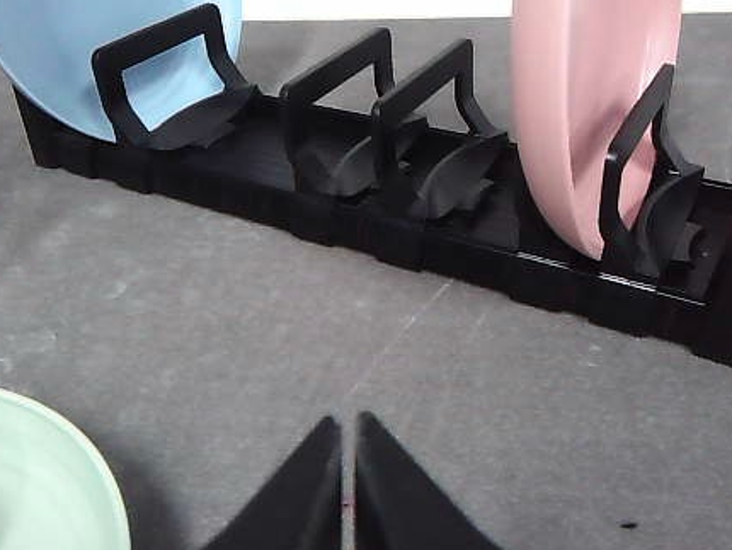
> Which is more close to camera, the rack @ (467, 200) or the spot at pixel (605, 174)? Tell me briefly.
The spot at pixel (605, 174) is nearer.
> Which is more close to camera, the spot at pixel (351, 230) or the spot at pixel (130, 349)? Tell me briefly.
The spot at pixel (130, 349) is nearer.
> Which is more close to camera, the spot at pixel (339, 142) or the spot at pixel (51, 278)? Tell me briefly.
The spot at pixel (51, 278) is nearer.
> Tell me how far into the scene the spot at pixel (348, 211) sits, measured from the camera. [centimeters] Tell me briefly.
37.3 centimeters.
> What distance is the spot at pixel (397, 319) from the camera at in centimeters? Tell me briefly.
Roughly 34.0 centimeters.
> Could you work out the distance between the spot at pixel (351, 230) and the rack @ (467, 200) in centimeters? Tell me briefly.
Best guess: 6.4 centimeters.
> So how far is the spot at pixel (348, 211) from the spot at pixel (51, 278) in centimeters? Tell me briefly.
That's roughly 14.8 centimeters.
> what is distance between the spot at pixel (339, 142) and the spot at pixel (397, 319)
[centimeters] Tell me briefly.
I'd say 17.8 centimeters.
